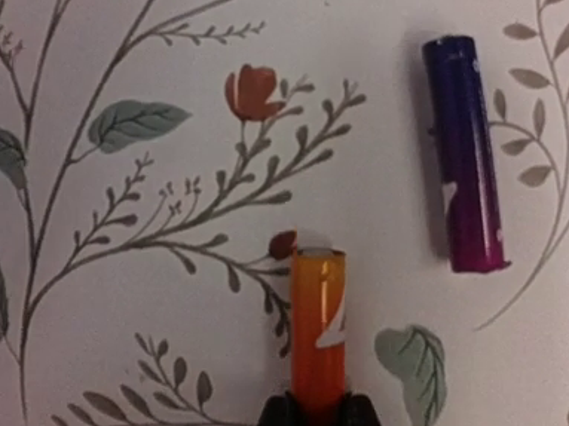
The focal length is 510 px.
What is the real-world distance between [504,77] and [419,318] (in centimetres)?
5.0

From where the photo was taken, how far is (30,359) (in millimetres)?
112

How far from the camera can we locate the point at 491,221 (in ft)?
0.28

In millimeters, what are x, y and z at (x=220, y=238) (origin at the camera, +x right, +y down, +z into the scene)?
(-13, 5, 101)

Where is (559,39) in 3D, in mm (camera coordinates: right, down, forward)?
(56, -34, 88)

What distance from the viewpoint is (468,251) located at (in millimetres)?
86

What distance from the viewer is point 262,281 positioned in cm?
10.1

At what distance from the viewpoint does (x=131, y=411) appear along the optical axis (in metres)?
0.11

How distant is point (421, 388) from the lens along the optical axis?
0.10 m

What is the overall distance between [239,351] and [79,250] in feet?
0.14

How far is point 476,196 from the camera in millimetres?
85

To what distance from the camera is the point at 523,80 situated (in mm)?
90

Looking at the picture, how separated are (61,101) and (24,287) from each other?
4.5 cm

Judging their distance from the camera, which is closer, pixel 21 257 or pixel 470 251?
pixel 470 251

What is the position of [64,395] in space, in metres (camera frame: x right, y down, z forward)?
(-0.053, 0.045, 0.111)

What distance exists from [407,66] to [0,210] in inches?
3.85

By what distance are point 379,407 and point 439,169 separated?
0.05 meters

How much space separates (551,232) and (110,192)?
91 mm

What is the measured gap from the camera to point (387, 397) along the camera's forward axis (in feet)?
0.33
